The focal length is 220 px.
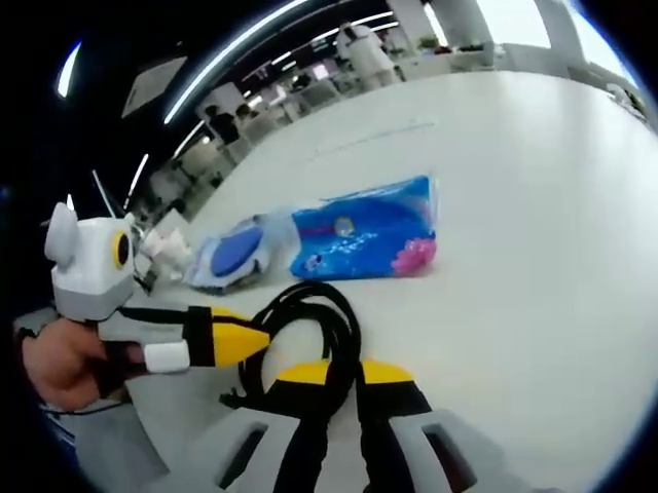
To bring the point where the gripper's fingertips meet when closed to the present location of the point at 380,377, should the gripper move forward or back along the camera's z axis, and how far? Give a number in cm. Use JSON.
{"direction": "back", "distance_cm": 4.8}

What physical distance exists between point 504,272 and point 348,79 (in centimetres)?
319.0

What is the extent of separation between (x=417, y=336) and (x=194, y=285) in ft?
1.02

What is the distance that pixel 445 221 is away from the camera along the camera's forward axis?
0.525ft

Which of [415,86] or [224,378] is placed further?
[415,86]

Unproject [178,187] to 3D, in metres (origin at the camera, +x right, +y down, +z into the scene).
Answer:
(-3.145, -1.344, 3.279)

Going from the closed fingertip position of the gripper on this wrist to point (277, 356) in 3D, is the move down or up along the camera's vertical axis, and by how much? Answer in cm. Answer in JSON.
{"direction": "down", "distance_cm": 2.4}

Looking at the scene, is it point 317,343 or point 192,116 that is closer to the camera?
point 317,343

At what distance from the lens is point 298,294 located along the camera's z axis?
0.577 ft

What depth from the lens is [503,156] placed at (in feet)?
0.56

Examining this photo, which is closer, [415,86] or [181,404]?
[181,404]

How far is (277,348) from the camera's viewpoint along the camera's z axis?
15.7 cm

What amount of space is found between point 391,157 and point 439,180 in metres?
0.09

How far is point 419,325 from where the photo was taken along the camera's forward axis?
4.79 inches

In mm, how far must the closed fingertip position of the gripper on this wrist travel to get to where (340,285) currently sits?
54

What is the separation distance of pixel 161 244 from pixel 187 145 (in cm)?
423.2

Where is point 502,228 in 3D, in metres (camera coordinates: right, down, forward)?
(0.124, -0.021, 0.130)

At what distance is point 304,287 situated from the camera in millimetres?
179

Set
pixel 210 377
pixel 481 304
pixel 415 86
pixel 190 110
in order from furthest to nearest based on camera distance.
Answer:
pixel 190 110
pixel 415 86
pixel 210 377
pixel 481 304

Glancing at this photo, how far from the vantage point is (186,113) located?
2.65 meters

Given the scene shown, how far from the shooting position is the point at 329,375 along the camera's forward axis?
0.277 feet

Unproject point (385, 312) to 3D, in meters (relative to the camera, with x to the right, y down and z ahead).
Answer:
(0.031, 0.038, 0.138)

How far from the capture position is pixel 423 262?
138 mm

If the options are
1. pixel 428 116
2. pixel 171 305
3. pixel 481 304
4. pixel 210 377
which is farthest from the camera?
pixel 428 116

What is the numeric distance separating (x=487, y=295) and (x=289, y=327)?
14.7 centimetres

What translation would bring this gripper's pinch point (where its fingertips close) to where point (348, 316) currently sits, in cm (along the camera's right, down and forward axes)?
(-0.5, -1.3, 1.7)

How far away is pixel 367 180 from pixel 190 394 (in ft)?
1.07
